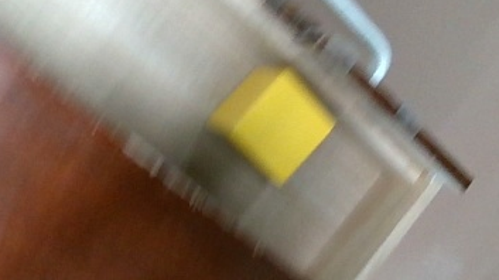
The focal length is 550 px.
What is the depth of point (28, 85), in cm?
24.1
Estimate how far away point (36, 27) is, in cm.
31.8
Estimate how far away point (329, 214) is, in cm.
40.4
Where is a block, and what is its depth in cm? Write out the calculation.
Location: (272, 120)
Endpoints: (239, 85), (310, 156)
Span in pixels = √((310 - 239)² + (156 - 85)²) = 100 px
Actual span ≈ 6.5 cm
Distance from the camera = focal length · actual span / span in pixels = 550 · 6.5 / 100 = 35.8 cm
